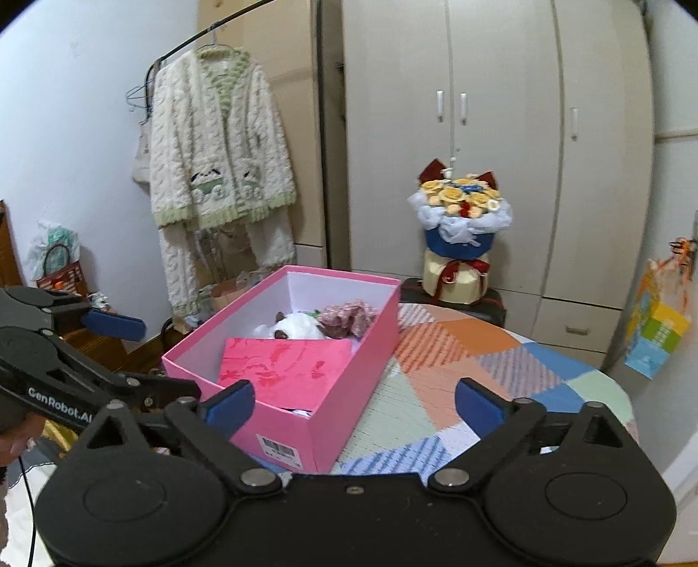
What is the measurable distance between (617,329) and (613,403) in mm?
793

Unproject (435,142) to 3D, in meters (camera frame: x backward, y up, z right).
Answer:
(-0.932, 0.445, 0.265)

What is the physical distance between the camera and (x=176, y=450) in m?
0.070

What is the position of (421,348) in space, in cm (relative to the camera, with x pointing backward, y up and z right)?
(-51.6, -10.4, 11.8)

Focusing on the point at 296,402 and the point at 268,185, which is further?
the point at 268,185

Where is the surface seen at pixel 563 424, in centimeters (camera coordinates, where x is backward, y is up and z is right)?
(-6.9, -3.7, 5.8)

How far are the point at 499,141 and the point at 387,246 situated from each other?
1.733 ft

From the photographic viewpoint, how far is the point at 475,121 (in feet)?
2.812

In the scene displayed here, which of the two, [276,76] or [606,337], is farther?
[276,76]

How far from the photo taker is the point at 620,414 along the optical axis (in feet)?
1.097

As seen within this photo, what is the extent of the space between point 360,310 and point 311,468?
220 mm

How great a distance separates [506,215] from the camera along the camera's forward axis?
2.445 feet

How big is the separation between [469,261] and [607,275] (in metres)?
0.548

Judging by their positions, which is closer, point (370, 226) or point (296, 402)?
point (296, 402)

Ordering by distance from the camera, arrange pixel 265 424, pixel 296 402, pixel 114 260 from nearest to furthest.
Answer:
pixel 265 424, pixel 296 402, pixel 114 260

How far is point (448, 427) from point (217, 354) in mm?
316

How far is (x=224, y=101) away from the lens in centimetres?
93.2

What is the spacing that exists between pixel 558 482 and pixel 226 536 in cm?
6.0

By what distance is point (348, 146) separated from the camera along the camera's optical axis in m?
1.042

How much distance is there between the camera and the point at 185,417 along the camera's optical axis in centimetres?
7.1

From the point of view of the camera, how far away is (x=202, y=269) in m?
1.516

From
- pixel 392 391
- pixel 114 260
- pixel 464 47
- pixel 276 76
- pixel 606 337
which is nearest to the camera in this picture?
pixel 392 391

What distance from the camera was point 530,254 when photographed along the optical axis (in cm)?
95.0
